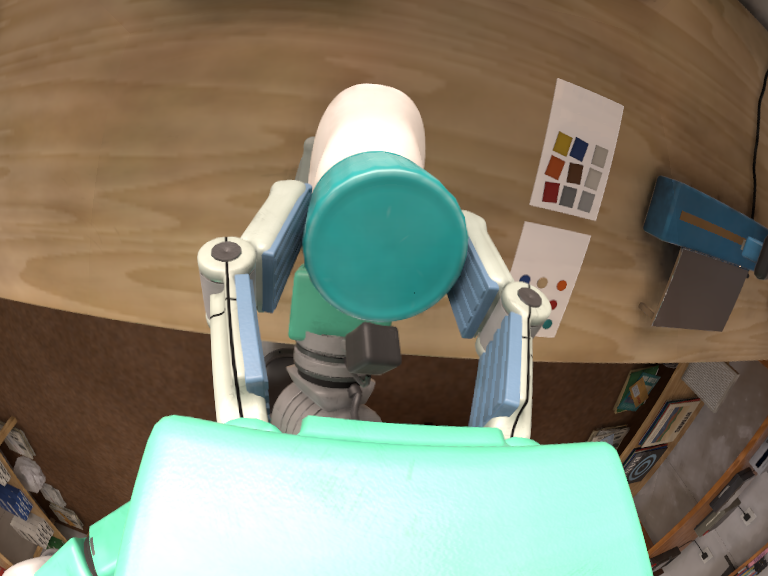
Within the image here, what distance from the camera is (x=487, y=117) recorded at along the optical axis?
13.90 inches

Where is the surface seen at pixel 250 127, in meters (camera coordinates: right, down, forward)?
(-0.134, -0.161, 0.337)

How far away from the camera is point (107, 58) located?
277 mm

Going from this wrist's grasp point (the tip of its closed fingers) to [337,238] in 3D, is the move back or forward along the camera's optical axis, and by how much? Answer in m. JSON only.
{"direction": "back", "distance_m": 0.023}

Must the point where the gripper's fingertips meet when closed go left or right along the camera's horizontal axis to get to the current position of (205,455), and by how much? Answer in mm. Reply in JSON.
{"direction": "left", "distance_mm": 18}

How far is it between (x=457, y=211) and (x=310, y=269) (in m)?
0.04

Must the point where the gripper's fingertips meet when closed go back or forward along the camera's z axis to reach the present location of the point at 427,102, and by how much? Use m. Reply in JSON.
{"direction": "forward", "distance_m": 0.217}

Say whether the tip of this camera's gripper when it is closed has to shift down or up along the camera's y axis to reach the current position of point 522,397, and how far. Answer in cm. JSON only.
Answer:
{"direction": "down", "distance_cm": 4.0}

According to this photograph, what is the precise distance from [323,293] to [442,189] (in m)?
0.04

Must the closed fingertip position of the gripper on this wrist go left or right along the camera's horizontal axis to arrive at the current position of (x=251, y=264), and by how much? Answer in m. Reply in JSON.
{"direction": "left", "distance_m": 0.029}

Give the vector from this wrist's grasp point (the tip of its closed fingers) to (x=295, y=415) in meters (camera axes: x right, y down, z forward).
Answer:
(-0.066, 0.116, 0.150)

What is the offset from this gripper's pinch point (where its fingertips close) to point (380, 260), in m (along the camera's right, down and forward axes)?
(0.001, 0.009, -0.019)

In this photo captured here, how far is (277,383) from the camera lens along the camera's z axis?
90.8 cm

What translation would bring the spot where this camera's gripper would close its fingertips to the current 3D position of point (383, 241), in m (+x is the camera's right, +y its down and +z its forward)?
(0.002, 0.004, -0.021)

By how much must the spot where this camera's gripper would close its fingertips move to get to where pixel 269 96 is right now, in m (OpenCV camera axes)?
(-0.110, -0.172, 0.200)

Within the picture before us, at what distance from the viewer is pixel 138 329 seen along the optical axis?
1.39m

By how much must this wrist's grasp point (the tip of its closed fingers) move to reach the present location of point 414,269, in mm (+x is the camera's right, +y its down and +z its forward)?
(11, 11, -16)

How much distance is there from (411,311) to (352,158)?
5.4 centimetres

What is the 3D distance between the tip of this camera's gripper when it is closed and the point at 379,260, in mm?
21

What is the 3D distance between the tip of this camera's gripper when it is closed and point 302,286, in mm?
135
